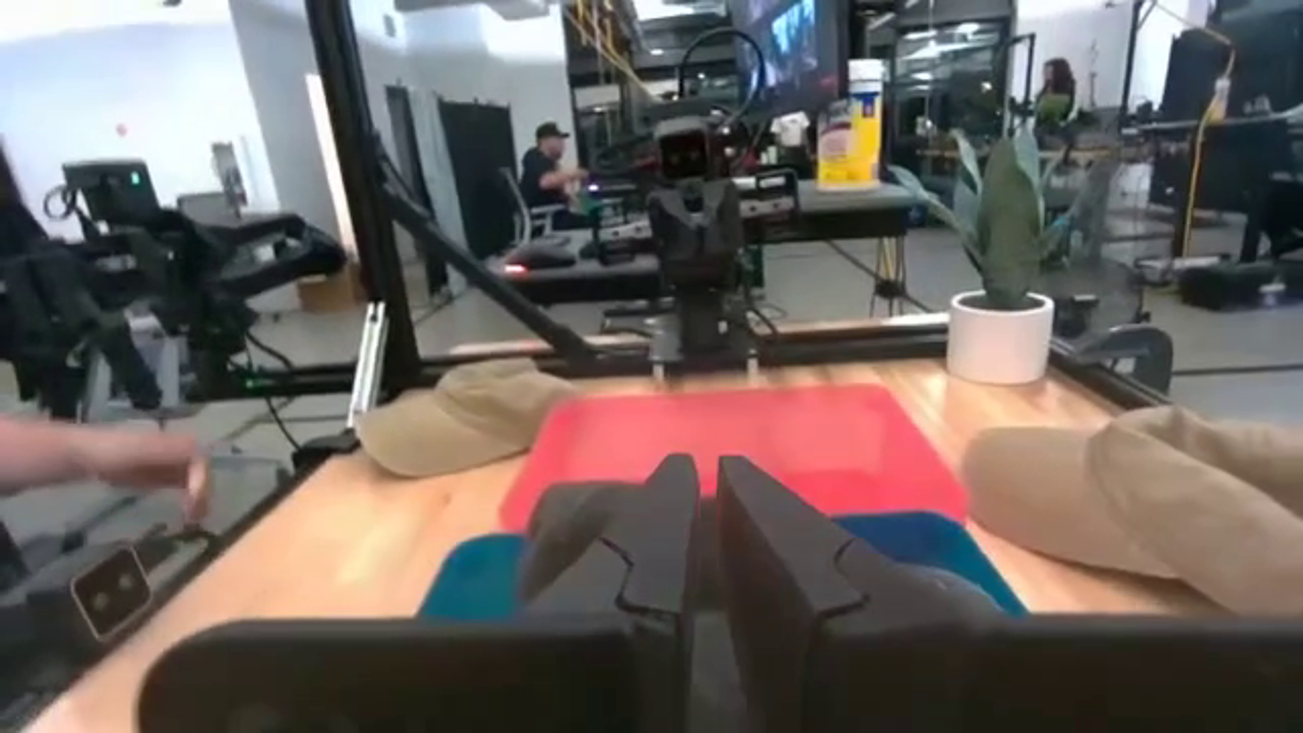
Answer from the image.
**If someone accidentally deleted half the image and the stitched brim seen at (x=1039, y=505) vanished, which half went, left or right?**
right

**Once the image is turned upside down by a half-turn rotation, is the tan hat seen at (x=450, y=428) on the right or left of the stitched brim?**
right

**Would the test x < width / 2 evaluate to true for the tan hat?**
yes

